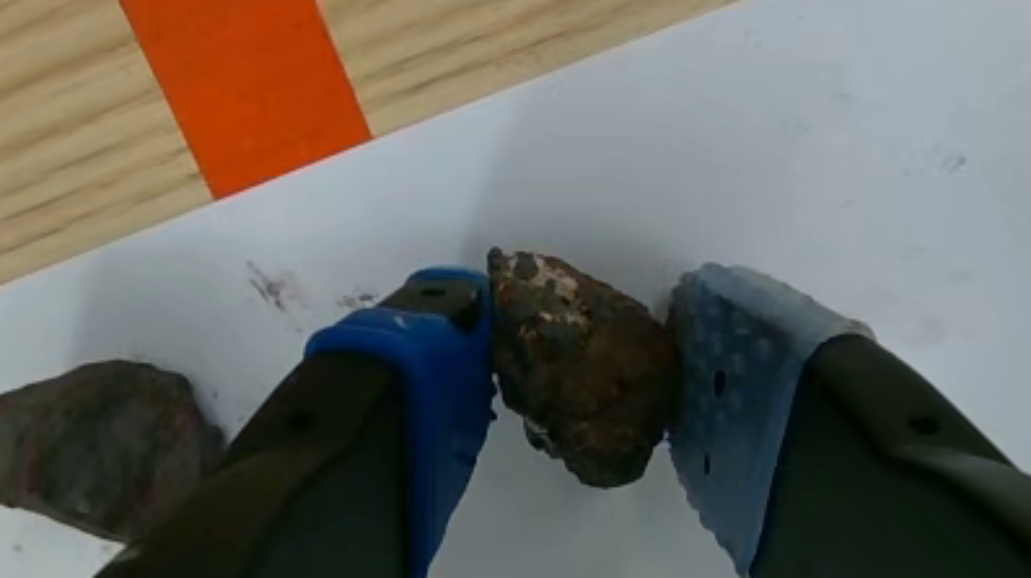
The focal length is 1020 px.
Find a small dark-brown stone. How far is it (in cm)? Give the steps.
Position in the image: (104, 444)
Edges: (68, 522), (122, 360)
Apparent span = sqrt((122 - 68)^2 + (522 - 360)^2) = 171 px
True span: about 1.9 cm
Depth = focal length * true span / apparent span = 1020 * 1.9 / 171 = 11.3 cm
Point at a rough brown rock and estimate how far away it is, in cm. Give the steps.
Position in the image: (581, 353)
Edges: (496, 368), (677, 368)
Apparent span = 677 - 496 = 181 px
True span: about 2.2 cm
Depth = focal length * true span / apparent span = 1020 * 2.2 / 181 = 12.4 cm
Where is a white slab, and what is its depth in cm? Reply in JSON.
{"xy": [1014, 133], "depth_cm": 11.1}
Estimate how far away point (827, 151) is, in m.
0.112
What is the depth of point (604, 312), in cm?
12.3
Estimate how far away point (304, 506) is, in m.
0.089
